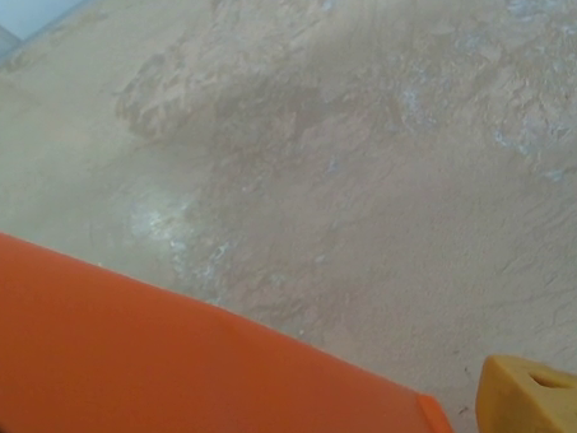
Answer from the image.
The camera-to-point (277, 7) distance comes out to thirteen inches.
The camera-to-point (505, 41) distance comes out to ten inches.
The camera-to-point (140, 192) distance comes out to thirteen inches.
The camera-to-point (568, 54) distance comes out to nine inches.
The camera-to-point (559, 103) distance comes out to nine inches.
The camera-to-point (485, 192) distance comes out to nine inches.
